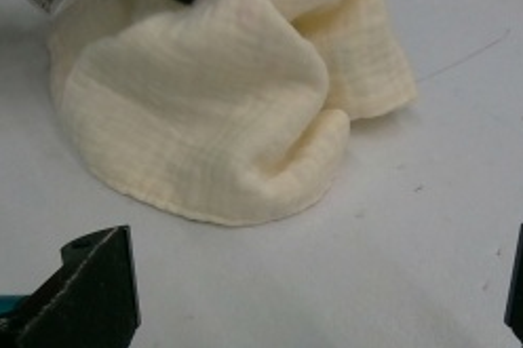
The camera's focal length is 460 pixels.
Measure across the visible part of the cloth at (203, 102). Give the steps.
Real size: about 15.9 cm
Opposite edges: (55, 102), (408, 102)
Size in the image = 408 - 55 = 353 px
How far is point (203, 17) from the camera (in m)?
0.167
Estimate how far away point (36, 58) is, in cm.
25.5
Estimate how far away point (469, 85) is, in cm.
25.7
